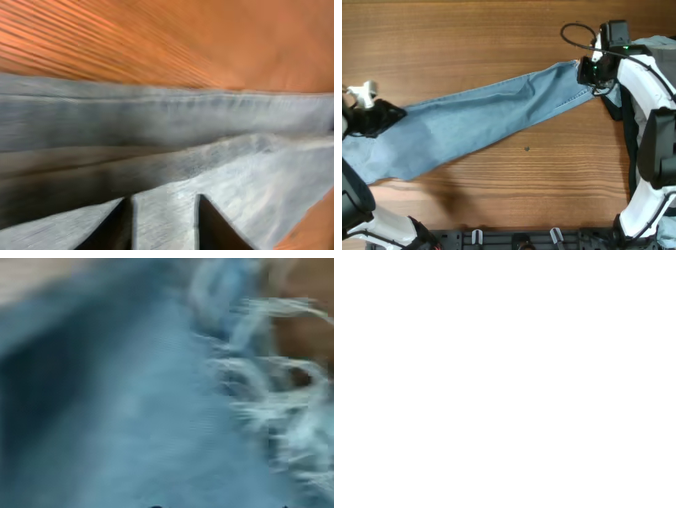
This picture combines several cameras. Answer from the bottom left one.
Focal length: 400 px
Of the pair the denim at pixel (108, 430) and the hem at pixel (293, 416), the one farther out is the denim.
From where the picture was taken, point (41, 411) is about 17.0 centimetres away.
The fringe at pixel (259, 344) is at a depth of 13.0 centimetres.
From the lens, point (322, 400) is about 12.0 centimetres away.
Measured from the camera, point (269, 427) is 13.2 centimetres away.
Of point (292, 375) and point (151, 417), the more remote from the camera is point (151, 417).
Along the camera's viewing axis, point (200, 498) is 15.0 centimetres out.
